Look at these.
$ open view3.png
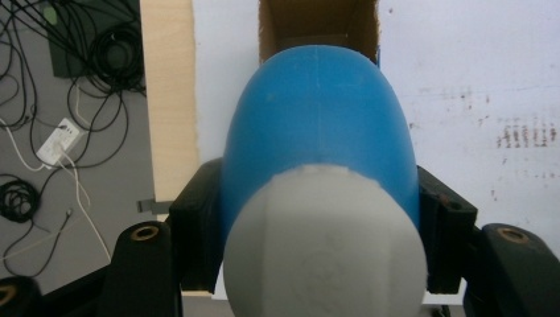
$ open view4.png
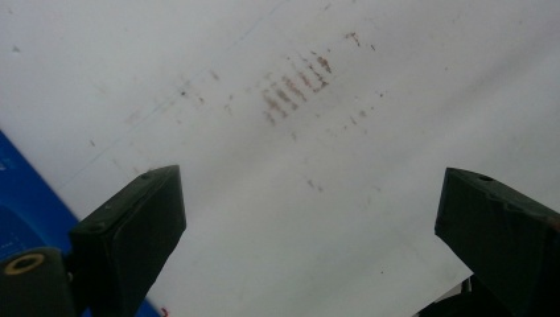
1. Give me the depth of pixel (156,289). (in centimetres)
27
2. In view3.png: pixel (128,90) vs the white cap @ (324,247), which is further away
pixel (128,90)
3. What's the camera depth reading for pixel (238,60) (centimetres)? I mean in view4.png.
25
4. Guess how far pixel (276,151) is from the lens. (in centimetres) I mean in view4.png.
26
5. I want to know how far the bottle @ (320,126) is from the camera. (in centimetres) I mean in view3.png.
6
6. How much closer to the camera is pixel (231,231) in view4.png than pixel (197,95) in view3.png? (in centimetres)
16
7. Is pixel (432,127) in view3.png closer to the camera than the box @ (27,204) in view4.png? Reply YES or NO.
NO
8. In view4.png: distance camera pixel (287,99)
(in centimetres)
25
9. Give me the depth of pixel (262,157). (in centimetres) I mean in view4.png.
26
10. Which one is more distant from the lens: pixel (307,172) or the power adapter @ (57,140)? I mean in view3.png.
power adapter @ (57,140)
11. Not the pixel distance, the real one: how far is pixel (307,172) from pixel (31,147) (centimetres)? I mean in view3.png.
155
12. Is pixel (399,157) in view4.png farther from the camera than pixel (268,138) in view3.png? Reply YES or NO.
YES
